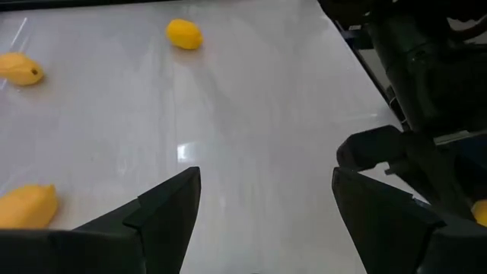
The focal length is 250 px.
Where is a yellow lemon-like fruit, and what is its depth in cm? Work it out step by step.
Pixel: (183, 33)
Opposite edges: (166, 28), (203, 40)
Span in the image = √((203 - 166)² + (40 - 28)²) = 39 px
Physical span ≈ 7.0 cm
Distance = focal length × physical span / span in the image = 250 × 7.0 / 39 = 44.9 cm
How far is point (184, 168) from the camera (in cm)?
34.1
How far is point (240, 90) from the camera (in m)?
0.424
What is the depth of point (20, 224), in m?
0.265
